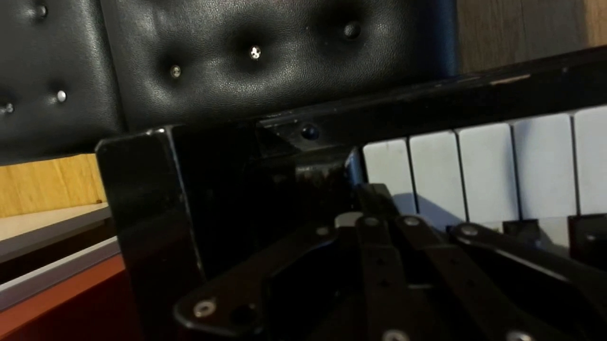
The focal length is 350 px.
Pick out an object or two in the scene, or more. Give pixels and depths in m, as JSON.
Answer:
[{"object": "black key", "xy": [588, 237], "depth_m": 0.157}, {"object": "black end block", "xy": [142, 189], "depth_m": 0.153}]

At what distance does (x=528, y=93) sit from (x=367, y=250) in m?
0.129

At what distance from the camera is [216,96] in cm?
50.9

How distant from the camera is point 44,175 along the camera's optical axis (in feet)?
4.177

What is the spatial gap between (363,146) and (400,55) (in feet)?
0.944

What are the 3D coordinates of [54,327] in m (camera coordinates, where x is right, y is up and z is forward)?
(-0.208, -0.130, 0.289)

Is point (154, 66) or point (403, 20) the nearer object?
point (403, 20)

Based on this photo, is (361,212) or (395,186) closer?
(361,212)

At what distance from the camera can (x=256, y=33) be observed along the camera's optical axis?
47.3 cm

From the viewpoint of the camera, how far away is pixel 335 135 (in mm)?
201

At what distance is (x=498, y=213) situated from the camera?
0.169 m

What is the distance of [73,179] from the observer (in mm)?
1238

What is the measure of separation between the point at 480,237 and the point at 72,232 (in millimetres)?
1154

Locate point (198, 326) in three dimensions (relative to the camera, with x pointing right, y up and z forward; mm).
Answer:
(-25, -36, 80)

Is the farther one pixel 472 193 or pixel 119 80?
pixel 119 80

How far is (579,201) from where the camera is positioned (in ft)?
0.517

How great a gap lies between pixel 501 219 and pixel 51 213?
4.575 ft

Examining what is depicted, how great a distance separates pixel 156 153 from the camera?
0.148 meters
